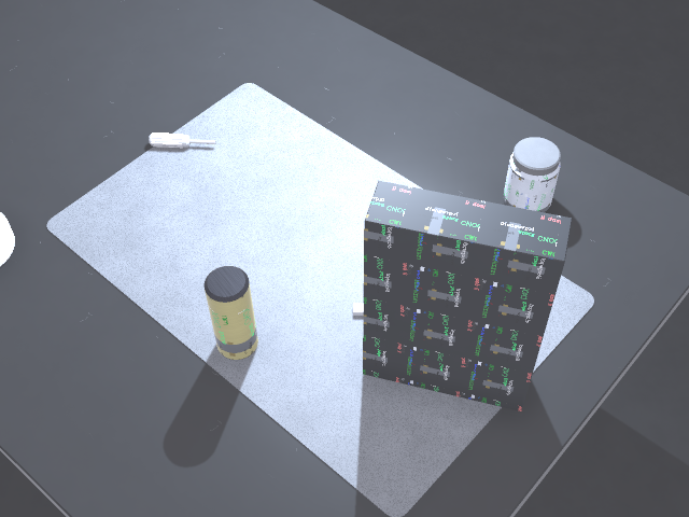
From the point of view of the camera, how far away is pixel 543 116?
95.39 inches

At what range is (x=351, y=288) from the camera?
1225 mm

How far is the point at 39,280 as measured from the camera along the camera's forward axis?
124.0 cm

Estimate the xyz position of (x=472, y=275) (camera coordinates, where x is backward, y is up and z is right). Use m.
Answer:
(-0.930, -0.017, 0.130)

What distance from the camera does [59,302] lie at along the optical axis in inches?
47.92

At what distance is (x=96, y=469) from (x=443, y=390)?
1.392 ft

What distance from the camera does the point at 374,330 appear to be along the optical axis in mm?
1057

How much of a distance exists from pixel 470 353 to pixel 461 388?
3.11 inches

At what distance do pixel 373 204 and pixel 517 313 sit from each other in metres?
0.193

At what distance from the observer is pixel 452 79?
1.487 m

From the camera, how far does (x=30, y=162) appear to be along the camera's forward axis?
1.381 meters

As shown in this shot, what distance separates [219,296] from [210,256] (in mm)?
217

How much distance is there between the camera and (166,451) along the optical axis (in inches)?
42.50

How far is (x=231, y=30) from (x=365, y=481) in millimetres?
862

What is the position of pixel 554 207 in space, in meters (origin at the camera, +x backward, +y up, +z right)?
(-1.312, 0.073, 0.302)

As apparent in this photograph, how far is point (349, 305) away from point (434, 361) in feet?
0.581

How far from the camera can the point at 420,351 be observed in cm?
106.5

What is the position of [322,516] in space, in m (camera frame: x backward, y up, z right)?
(-1.028, -0.291, -0.025)
